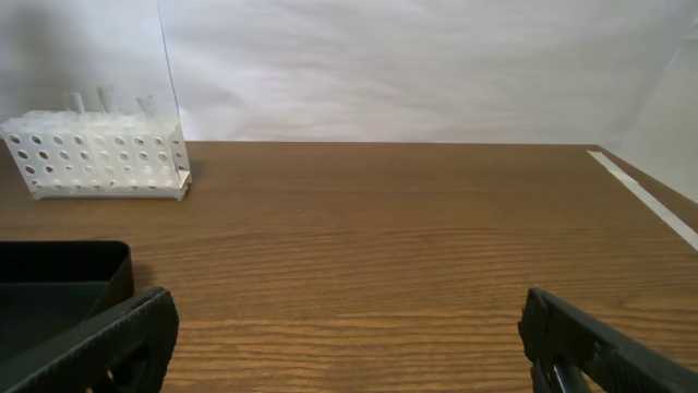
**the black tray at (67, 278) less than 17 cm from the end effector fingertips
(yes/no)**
no

